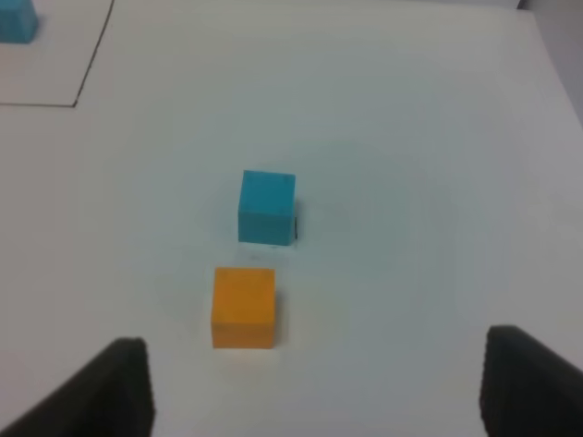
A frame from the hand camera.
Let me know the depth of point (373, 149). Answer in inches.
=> 20.2in
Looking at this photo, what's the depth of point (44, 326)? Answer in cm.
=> 38.3cm
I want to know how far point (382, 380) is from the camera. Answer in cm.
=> 36.8cm
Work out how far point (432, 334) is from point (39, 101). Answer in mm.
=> 417mm
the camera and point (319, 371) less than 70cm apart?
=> yes
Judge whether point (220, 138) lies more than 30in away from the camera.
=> no
